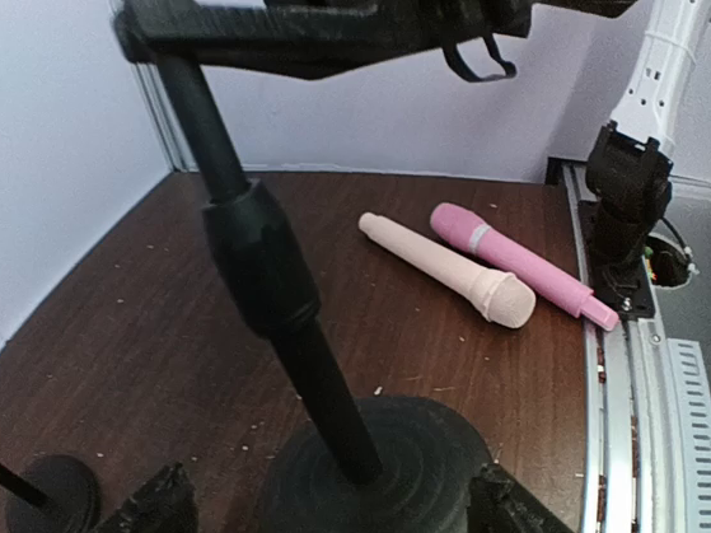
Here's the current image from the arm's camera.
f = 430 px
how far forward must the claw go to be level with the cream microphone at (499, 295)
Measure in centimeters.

26.0

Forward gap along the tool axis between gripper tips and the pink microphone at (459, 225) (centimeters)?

37.2

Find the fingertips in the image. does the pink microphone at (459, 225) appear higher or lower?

higher

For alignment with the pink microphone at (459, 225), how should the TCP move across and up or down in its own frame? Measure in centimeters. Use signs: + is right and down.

(+14.1, +5.9)

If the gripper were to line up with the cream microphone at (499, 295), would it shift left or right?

right

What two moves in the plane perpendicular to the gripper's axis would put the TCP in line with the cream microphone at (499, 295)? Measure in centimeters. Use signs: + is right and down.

(+15.0, +8.6)

